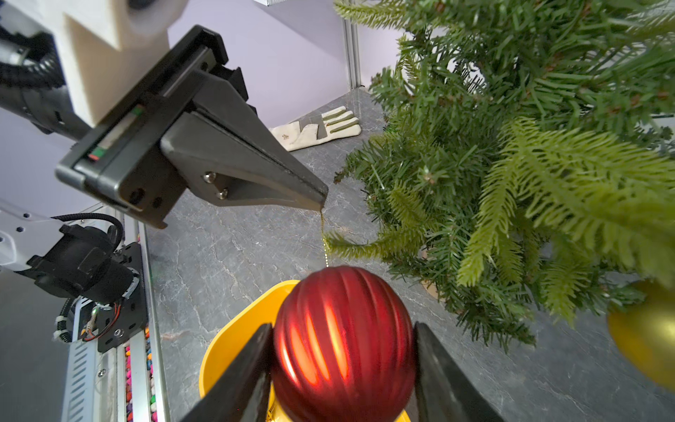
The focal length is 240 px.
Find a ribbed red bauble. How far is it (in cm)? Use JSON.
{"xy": [343, 370], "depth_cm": 6.7}
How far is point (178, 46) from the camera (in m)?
0.12
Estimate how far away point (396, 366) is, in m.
0.07
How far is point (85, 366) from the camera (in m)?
0.37
